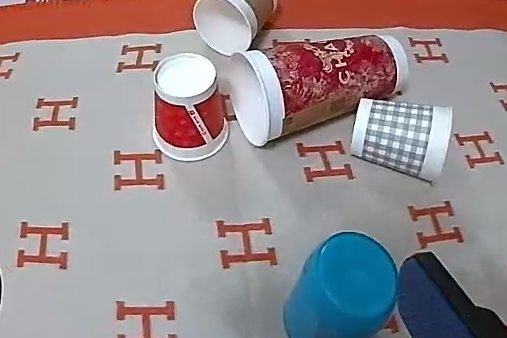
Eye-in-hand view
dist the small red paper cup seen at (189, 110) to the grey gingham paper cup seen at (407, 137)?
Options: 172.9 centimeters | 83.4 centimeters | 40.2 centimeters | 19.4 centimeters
19.4 centimeters

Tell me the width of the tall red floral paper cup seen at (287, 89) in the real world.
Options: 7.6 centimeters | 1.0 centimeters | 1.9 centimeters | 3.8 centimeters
7.6 centimeters

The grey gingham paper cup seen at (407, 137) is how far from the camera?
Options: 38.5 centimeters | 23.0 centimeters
38.5 centimeters

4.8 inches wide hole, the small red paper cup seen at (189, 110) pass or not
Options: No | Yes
Yes

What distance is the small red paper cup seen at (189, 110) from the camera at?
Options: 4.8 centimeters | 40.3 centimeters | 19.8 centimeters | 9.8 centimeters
40.3 centimeters

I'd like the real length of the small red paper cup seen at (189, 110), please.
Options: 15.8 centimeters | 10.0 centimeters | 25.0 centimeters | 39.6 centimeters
10.0 centimeters

